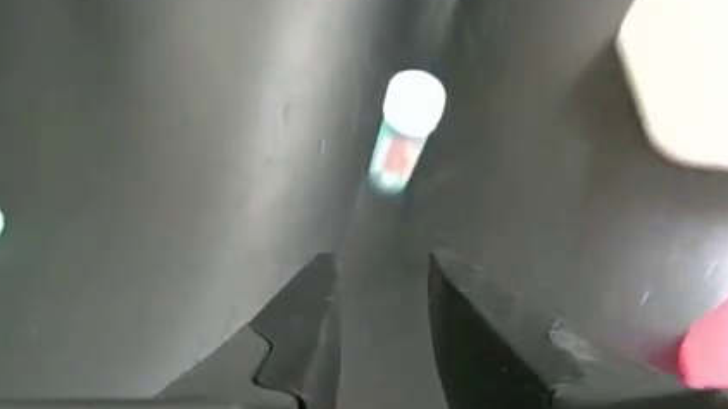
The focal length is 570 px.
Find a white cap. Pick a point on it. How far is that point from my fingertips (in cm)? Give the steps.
Where the fingertips would meet: at (395, 281), depth ≈ 10.9 cm
White cap: at (411, 100), depth ≈ 25.5 cm
Forward = object depth − fingertip depth = 25.5 − 10.9 = 14.6 cm
Right of the fingertips ≈ 2.1 cm
Down from the fingertips ≈ -5.7 cm
Distance = √(forward² + right² + down²) = √(14.6² + 2.1² + (-5.7)²) = 15.8 cm
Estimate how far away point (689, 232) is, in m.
0.309
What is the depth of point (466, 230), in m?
0.292
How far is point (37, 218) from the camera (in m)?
0.266
